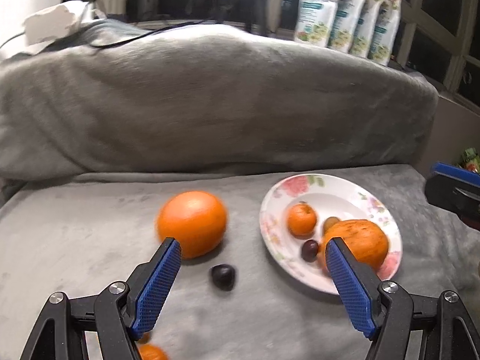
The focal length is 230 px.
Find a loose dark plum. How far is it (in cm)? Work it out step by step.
Position in the image: (223, 276)
Edge pixels: (210, 277), (236, 277)
Size in pixels = 236 - 210 = 26 px
Physical size ≈ 2.4 cm
Distance from the camera = focal length × physical size / size in pixels = 230 × 2.4 / 26 = 21.2 cm
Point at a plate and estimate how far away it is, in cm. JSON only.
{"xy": [334, 184], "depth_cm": 31.8}
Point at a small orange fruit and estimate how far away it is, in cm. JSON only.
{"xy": [154, 357], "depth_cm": 12.9}
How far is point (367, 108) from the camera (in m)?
0.346
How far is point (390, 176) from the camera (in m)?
0.406
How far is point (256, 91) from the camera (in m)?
0.272
